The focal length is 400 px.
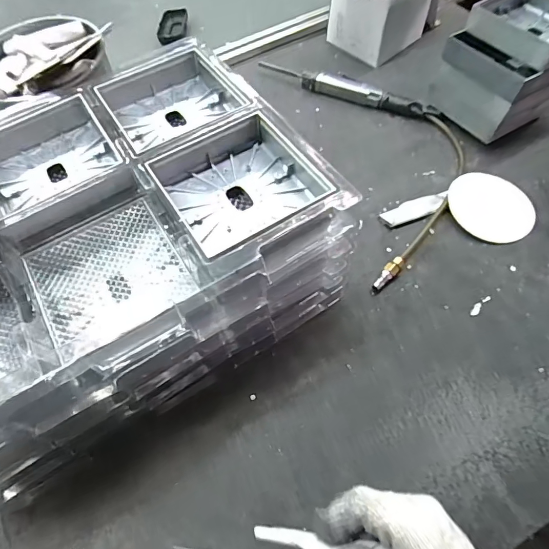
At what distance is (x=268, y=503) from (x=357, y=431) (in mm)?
121

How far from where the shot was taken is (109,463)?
0.434 metres

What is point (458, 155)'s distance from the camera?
65.1 centimetres

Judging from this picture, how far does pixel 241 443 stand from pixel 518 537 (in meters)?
0.282

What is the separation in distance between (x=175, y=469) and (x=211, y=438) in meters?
0.049

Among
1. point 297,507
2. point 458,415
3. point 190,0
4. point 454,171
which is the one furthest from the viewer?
point 190,0

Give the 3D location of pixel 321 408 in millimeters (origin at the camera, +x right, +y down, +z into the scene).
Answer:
(53, 152, 453)

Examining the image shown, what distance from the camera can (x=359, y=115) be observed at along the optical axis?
0.710m

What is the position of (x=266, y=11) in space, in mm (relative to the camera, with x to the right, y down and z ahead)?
(-19, -601, 922)

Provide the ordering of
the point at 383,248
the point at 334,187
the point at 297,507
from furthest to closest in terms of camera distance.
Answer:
the point at 383,248, the point at 297,507, the point at 334,187

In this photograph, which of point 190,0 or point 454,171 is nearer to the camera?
point 454,171

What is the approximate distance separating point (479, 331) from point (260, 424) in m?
0.290

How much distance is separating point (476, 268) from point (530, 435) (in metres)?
0.208

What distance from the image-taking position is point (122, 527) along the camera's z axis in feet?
1.320

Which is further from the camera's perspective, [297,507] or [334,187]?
[297,507]

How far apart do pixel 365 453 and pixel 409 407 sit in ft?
0.237

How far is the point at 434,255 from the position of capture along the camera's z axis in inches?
21.63

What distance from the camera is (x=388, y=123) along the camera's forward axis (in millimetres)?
692

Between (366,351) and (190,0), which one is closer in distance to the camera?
(366,351)

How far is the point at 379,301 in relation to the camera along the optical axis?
0.523m

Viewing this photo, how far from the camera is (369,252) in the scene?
1.858ft

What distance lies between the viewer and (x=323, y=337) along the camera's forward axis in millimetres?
498

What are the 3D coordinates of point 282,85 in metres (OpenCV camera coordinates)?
(0.014, -0.351, 0.749)
